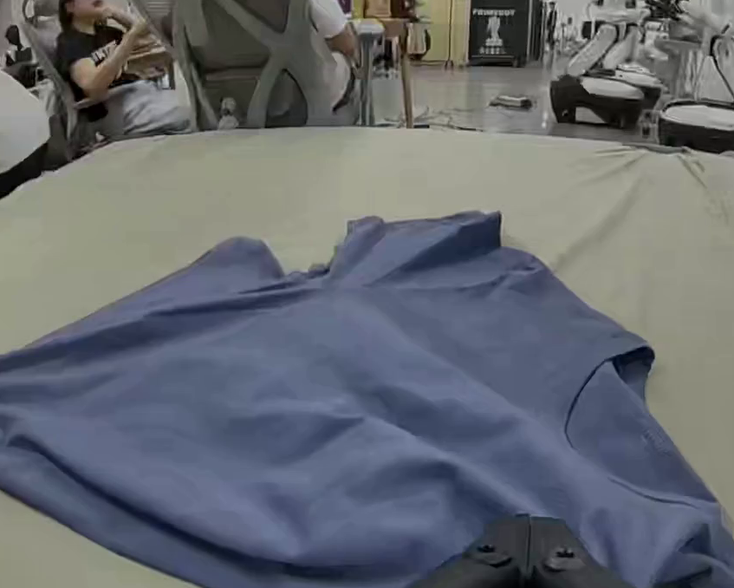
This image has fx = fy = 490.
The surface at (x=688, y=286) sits 39cm from the camera.
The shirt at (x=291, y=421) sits 29cm from the camera.
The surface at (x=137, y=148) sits 126cm from the camera.
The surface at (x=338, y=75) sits 132cm from the camera.
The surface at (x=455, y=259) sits 44cm from the camera.
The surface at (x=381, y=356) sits 33cm from the camera.
